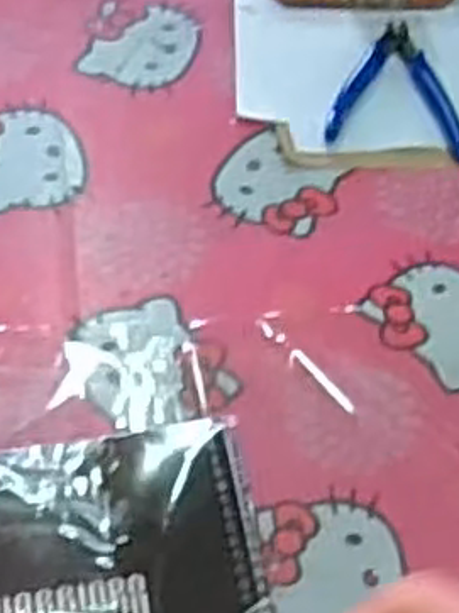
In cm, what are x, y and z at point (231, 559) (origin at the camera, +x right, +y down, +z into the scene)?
(0.1, 10.2, 43.4)

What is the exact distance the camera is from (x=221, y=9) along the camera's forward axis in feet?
2.387

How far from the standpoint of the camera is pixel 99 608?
1.371ft

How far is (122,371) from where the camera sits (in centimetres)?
55.1

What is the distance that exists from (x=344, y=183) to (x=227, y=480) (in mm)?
248

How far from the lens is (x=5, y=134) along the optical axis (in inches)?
25.38

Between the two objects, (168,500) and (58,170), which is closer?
(168,500)

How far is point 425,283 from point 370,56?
7.05 inches

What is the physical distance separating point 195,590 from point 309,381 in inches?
6.51

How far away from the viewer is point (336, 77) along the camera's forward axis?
0.689m

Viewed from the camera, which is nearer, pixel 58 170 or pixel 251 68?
pixel 58 170

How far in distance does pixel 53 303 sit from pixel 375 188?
0.203m

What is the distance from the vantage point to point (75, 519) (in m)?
0.438

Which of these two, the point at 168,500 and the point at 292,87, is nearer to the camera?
the point at 168,500

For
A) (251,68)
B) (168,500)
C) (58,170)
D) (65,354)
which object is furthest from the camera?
(251,68)

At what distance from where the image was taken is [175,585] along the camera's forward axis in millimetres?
424

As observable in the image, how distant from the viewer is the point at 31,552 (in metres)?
0.430

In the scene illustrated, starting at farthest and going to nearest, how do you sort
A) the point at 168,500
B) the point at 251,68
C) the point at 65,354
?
the point at 251,68
the point at 65,354
the point at 168,500

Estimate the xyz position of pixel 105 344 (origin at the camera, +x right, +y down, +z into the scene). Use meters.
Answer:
(-0.064, 0.020, 0.562)

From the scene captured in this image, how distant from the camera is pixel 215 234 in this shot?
0.616 m

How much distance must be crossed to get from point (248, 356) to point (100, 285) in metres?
0.089

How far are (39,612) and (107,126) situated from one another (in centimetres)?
33.1

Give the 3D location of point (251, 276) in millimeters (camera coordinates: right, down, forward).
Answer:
(12, -16, 599)
